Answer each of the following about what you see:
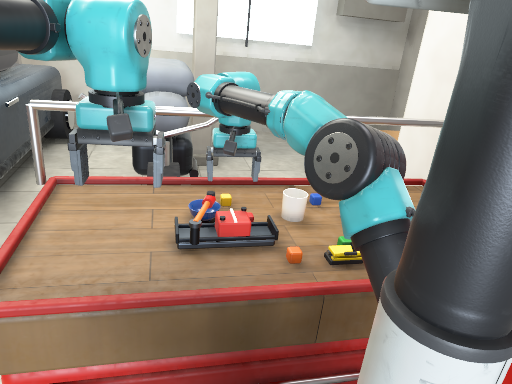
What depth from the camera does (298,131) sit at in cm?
56.3

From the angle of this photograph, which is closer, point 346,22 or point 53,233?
point 53,233

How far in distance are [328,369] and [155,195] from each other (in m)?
0.855

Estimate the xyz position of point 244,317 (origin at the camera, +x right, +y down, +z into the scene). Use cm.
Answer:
(-2.9, 31.8, 98.1)

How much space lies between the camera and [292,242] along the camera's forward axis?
4.079 ft

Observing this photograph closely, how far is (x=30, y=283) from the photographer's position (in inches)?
37.03

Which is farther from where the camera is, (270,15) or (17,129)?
(270,15)

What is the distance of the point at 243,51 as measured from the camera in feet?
18.772

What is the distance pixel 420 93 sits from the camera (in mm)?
2248

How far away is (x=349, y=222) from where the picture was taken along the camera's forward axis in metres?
0.487

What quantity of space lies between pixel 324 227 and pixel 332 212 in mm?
141

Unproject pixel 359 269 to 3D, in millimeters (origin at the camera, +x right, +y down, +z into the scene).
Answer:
(303, 227, 1134)

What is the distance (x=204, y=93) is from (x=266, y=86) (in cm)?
541.0

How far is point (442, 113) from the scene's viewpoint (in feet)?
6.801

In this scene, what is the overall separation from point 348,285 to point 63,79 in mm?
5458

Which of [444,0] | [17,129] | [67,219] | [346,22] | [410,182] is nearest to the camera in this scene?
[444,0]

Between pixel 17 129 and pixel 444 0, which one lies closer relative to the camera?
pixel 444 0

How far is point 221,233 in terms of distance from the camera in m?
1.154

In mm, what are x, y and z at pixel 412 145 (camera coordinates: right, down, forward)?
(939, -279, 2321)

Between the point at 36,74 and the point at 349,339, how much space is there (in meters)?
4.410

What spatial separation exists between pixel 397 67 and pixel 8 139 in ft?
18.450

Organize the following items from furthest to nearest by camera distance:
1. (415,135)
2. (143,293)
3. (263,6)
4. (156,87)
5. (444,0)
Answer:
(263,6), (156,87), (415,135), (143,293), (444,0)

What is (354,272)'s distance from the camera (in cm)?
111.7
